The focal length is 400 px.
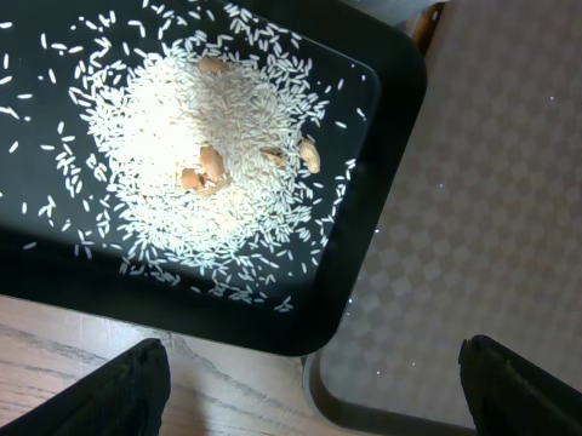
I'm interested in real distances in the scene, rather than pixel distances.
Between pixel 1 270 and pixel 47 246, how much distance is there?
26mm

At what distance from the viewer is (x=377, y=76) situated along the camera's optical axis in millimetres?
242

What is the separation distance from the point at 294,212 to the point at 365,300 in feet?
0.26

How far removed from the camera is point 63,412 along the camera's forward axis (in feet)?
0.21

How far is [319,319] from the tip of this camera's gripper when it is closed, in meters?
0.15

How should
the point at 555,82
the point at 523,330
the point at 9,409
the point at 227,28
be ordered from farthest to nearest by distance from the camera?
the point at 523,330 → the point at 555,82 → the point at 9,409 → the point at 227,28

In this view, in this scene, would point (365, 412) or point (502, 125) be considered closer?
point (502, 125)

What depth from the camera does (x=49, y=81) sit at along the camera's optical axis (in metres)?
0.21

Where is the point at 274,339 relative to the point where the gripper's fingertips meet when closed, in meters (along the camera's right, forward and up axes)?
(-0.014, 0.139, -0.038)

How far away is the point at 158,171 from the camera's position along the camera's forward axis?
230 millimetres

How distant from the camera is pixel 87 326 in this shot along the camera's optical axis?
0.797ft

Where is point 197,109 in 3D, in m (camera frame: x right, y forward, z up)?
(-0.053, 0.227, 0.062)

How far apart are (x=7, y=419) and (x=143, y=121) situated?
19.8 cm

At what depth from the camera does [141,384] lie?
0.09 m

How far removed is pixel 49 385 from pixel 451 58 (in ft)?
1.06

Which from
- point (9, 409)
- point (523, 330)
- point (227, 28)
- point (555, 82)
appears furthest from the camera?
point (523, 330)

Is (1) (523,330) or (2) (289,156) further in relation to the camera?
(1) (523,330)

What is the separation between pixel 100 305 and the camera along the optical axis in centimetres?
20.6

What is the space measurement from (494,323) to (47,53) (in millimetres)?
338

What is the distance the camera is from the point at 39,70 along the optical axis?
0.21 m

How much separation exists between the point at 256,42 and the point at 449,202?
0.16 metres

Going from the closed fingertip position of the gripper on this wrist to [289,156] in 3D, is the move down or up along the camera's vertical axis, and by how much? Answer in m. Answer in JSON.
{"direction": "up", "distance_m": 0.071}

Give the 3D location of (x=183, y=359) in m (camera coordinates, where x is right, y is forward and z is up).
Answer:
(-0.069, 0.258, -0.091)

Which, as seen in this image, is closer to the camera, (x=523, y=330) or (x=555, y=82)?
(x=555, y=82)

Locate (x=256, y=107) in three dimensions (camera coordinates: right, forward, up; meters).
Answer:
(-0.020, 0.232, 0.065)

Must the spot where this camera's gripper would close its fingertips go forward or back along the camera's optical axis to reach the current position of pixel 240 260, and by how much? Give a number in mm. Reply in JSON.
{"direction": "forward", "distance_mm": 154}

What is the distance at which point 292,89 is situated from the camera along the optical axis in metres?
0.23
